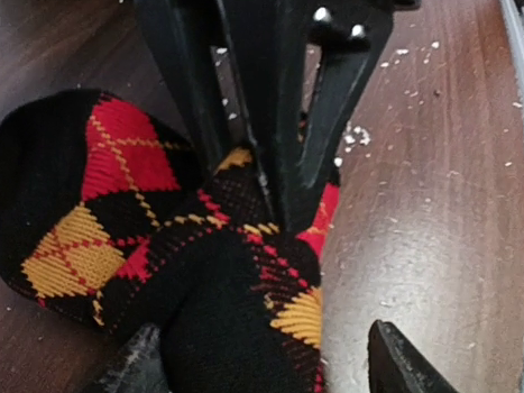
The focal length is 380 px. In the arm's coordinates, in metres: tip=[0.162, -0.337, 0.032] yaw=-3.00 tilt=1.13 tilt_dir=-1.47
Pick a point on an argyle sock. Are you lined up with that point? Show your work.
Argyle sock: pixel (212, 273)
Spot straight below the gripper: (267, 341)
Gap right in the picture ≈ -0.014 m
Gap up in the picture ≈ 0.014 m
Picture right, in the arm's axes = (cos(yaw), sin(yaw)) = (cos(-3.00), sin(-3.00)) = (-0.990, -0.141)
Picture up, in the arm's axes = (-sin(yaw), cos(yaw)) = (0.141, -0.990)
Move = gap right · picture right + gap up · picture up = -0.014 · (-0.990, -0.141) + 0.014 · (0.141, -0.990) = (0.016, -0.012) m
Target = tip + move = (0.162, -0.337) + (0.016, -0.012) = (0.178, -0.349) m
Distance to move = √(0.016² + (-0.012)²) = 0.02000 m
Lined up (within 0.02 m)? 0.02000 ≥ 0.02, so no
